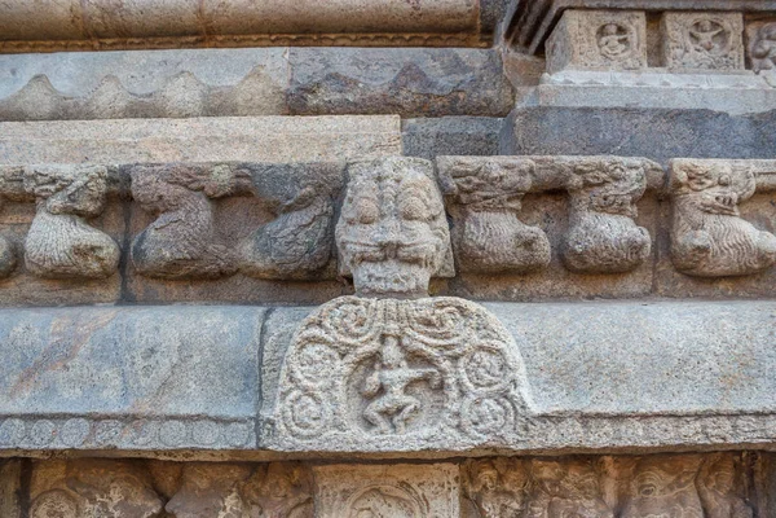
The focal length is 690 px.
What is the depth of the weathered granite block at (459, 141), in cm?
267.4
